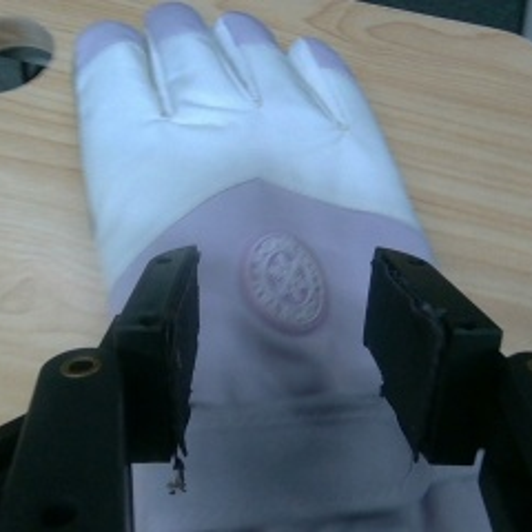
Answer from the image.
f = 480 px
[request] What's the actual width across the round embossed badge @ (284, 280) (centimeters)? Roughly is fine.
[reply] About 2 centimeters, judging by the image.
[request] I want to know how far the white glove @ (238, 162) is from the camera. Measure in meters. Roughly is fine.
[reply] About 0.15 meters from the camera.
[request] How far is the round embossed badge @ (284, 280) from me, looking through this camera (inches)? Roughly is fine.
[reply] Close to 5 inches.
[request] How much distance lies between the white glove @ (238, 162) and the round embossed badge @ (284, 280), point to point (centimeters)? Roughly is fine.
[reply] Straight line: 4 centimeters.
